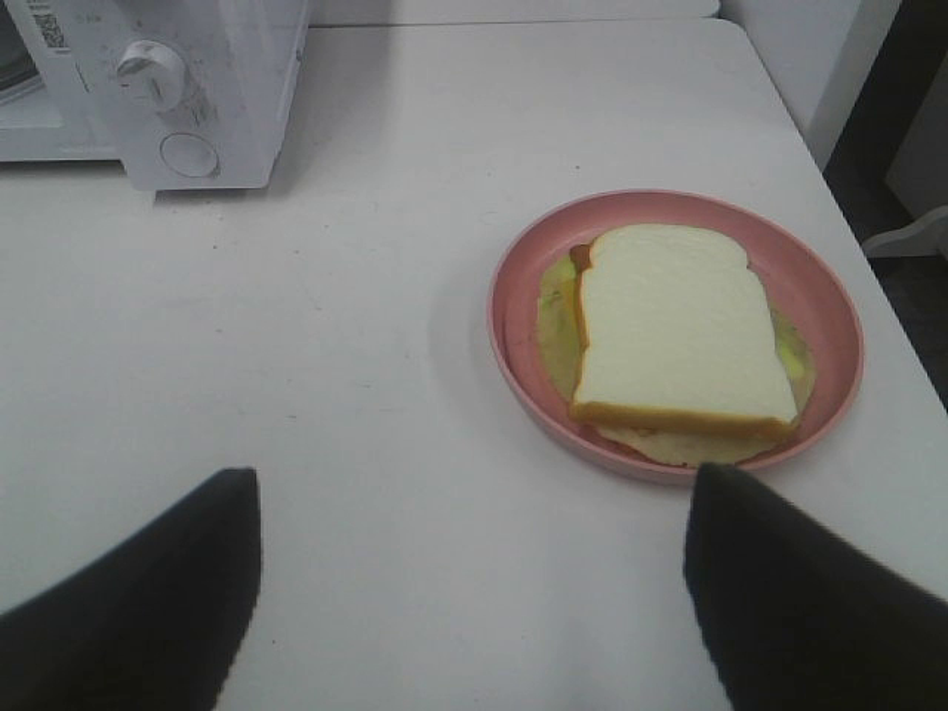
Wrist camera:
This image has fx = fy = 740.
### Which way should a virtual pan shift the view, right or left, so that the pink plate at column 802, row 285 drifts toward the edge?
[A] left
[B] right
[A]

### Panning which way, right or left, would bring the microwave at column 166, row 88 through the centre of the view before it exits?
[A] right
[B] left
[B]

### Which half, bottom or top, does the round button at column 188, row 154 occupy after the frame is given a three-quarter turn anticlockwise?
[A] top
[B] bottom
[A]

